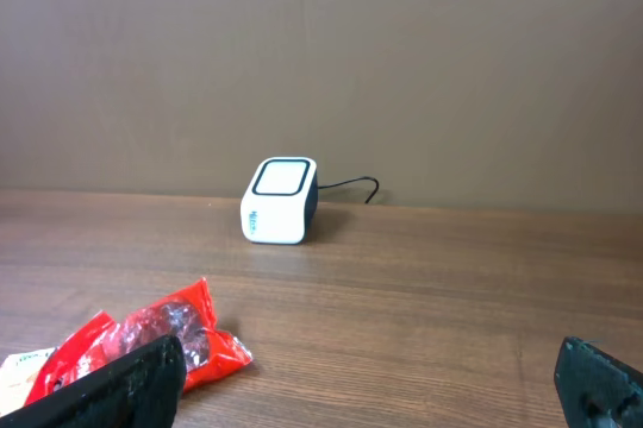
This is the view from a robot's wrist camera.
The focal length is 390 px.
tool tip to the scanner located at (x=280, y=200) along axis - 40.0 centimeters.
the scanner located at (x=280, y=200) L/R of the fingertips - Left.
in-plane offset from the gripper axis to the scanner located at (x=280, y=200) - 12.2 centimeters to the left, then 12.7 centimeters down.
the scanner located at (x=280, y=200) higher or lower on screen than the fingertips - Higher.
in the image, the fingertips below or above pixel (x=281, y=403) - Above.
